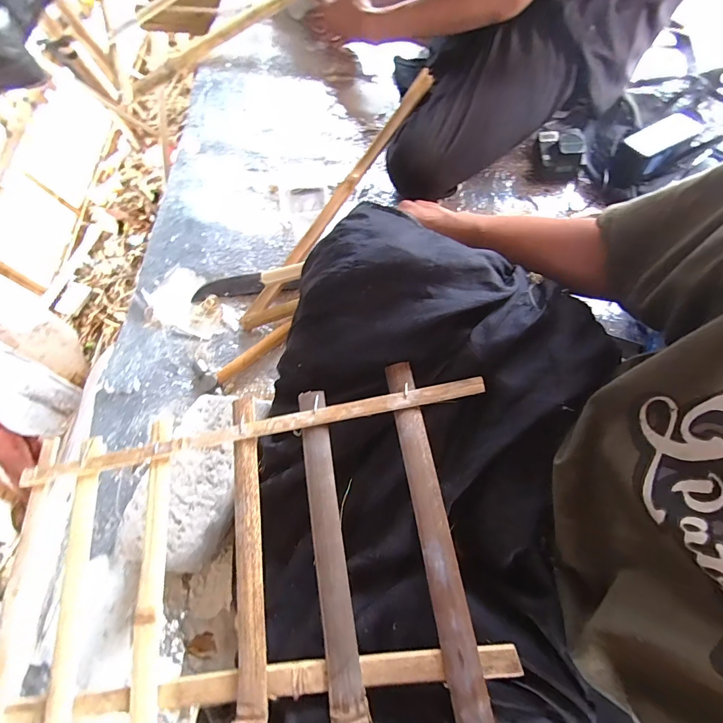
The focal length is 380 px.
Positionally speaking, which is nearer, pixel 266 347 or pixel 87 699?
pixel 87 699

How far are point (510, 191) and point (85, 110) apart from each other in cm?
137.9

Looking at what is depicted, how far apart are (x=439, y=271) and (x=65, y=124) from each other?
1.47m

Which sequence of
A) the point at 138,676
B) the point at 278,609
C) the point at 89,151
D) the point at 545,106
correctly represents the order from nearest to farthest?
the point at 138,676 < the point at 278,609 < the point at 545,106 < the point at 89,151

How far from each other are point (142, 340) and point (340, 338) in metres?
0.41

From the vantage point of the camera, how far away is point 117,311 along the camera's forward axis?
120.5cm

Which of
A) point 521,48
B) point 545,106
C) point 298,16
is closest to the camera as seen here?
point 521,48

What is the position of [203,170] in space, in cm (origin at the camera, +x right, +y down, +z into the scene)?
(-30.1, -36.4, 72.2)

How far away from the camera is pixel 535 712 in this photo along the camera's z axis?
31.2 cm

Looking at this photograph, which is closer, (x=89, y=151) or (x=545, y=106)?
(x=545, y=106)

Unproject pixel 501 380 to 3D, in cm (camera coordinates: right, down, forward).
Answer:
(14.6, 2.0, 39.4)

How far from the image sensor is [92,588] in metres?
0.51

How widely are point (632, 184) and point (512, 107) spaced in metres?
0.24

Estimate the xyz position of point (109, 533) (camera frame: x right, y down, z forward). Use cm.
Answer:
(-36.4, 24.8, 54.7)

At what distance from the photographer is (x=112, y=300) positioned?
1212 mm

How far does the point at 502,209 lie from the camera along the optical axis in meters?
0.67

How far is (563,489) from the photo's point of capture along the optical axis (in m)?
0.33

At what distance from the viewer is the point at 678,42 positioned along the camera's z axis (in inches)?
28.22

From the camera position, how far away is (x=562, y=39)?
22.85 inches

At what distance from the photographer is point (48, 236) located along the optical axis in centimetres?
119.4

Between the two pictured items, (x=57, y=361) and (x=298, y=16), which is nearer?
(x=298, y=16)

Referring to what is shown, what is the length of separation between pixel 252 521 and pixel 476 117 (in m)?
0.72

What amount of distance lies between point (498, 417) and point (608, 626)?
17.7cm
